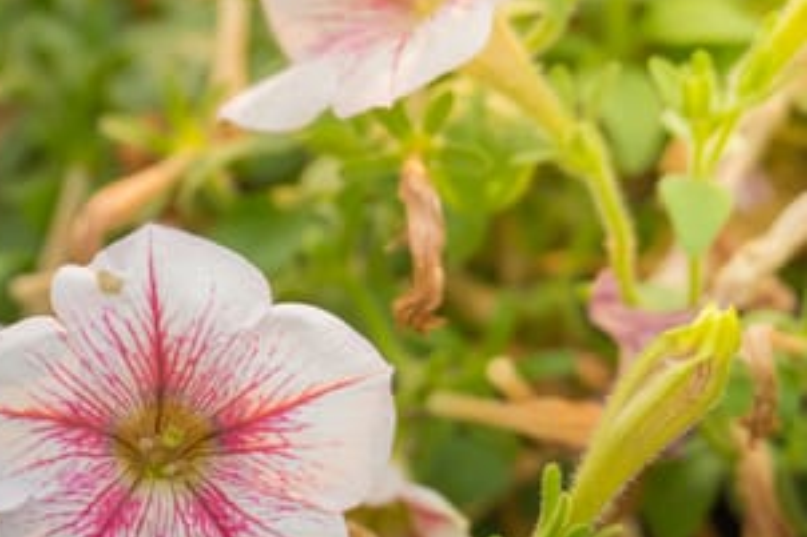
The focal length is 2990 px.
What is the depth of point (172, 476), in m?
0.43
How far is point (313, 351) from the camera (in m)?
0.41
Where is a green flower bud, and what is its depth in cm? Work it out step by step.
Pixel: (656, 407)
Edge pixels: (570, 519), (730, 311)
Apparent size = √((730 − 570)² + (519 − 311)²) = 262 px
Physical size ≈ 3.6 cm
Distance from the camera = focal length × physical size ÷ apparent size = 2990 × 3.6 ÷ 262 = 41.1 cm
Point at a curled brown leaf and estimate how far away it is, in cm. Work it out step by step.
Pixel: (423, 249)
Edge pixels: (420, 158), (423, 332)
Apparent size = √((423 − 420)² + (332 − 158)²) = 174 px
Physical size ≈ 2.5 cm
Distance from the camera = focal length × physical size ÷ apparent size = 2990 × 2.5 ÷ 174 = 43.0 cm
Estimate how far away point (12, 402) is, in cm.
41.0
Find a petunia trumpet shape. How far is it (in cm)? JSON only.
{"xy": [169, 458], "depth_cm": 42.7}
